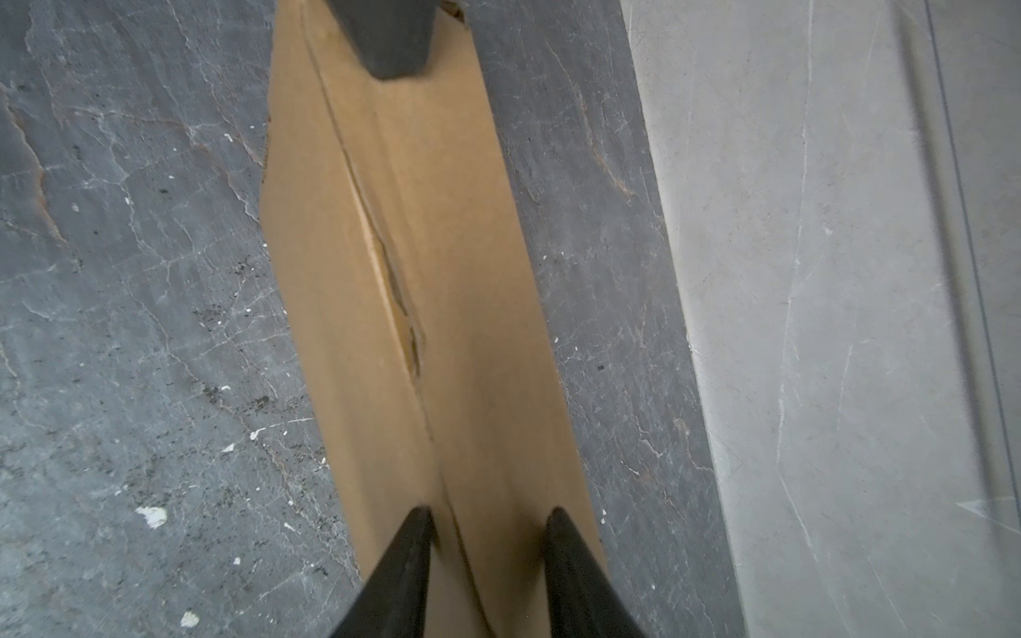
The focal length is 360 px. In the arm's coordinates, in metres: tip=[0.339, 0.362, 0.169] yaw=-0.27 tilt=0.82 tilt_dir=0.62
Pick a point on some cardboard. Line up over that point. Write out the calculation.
Cardboard: pixel (388, 216)
Going straight down, the gripper lands at: (483, 525)
Error right in the image ≈ -0.030 m
Error up in the image ≈ 0.071 m
Image right, in the arm's axes = (cos(yaw), sin(yaw)) = (cos(-0.27), sin(-0.27)) = (0.964, -0.267)
Image up, in the arm's axes = (-sin(yaw), cos(yaw)) = (0.267, 0.964)
Move = error right * image right + error up * image up = -0.030 * (0.964, -0.267) + 0.071 * (0.267, 0.964) = (-0.010, 0.076) m
New position = tip + move = (0.339, 0.362) + (-0.010, 0.076) = (0.329, 0.438) m
Distance to move = sqrt((-0.010)^2 + 0.076^2) = 0.077 m
Lined up before the move (within 0.02 m)? 0.077 >= 0.02, so no
